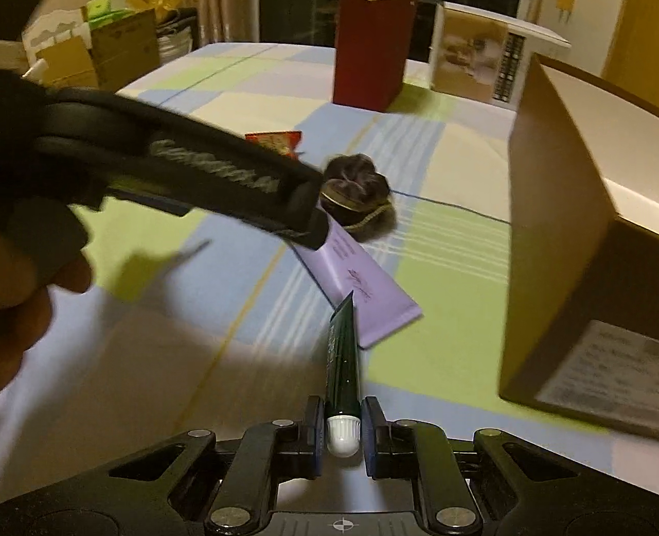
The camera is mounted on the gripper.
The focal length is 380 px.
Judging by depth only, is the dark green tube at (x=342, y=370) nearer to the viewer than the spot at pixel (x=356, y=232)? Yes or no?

Yes.

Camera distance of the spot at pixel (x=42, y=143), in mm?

About 71 mm.

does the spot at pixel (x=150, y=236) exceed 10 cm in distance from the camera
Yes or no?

Yes.

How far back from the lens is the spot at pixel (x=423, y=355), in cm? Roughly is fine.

About 20 cm.

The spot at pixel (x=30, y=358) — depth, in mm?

About 181 mm.

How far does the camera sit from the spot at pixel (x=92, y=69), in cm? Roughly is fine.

About 90 cm.

